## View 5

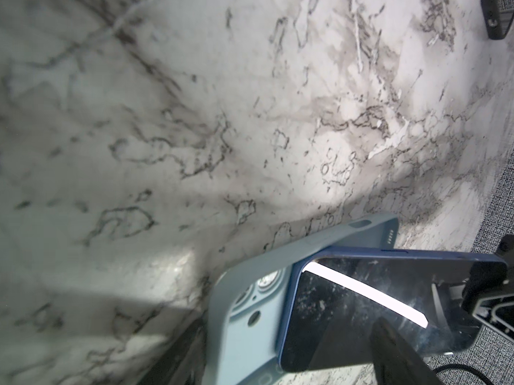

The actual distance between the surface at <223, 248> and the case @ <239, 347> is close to 4.3cm.
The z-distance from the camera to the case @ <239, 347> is 10.5cm.
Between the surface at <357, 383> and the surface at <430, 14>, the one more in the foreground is the surface at <430, 14>.
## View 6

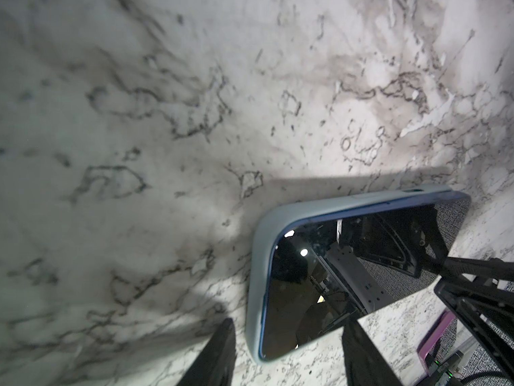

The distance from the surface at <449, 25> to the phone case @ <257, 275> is 14.0cm.
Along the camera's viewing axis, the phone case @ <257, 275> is 8.6cm out.
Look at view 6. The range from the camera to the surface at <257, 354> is 9.6cm.
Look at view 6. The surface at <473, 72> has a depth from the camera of 12.0cm.
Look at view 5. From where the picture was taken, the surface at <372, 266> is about 11.9cm away.
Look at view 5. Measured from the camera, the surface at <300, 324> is 11.4cm away.
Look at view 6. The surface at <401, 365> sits 24.5cm from the camera.
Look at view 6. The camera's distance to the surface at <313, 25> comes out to 7.4cm.
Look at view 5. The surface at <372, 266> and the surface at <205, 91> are 10.7cm apart.
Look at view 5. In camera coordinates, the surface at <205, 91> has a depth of 7.3cm.
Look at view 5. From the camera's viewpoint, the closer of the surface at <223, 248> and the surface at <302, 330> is the surface at <223, 248>.
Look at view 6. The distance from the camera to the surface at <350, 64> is 8.4cm.
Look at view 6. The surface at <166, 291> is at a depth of 8.2cm.
